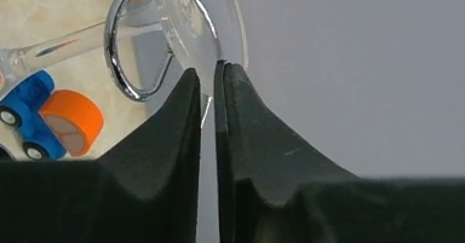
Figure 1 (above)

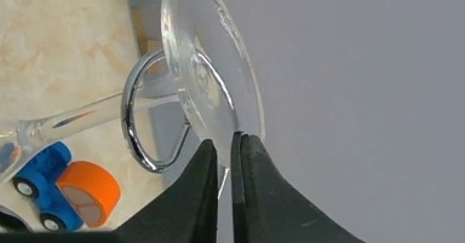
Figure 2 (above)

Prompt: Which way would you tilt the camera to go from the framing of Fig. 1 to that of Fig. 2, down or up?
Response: Up

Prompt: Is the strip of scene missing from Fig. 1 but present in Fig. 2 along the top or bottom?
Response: Top

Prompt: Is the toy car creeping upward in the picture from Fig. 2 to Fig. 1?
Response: Yes

